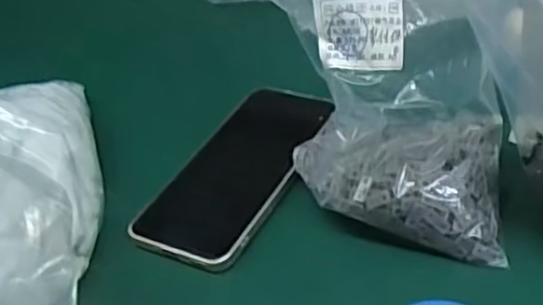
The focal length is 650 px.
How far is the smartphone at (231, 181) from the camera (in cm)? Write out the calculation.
Opposite edges: (316, 98), (168, 256)
True size across the line of sight ≈ 14.4 cm
Size in pixels = √((316 − 168)² + (256 − 98)²) = 216 px
Depth = focal length × true size ÷ size in pixels = 650 × 14.4 ÷ 216 = 43.3 cm
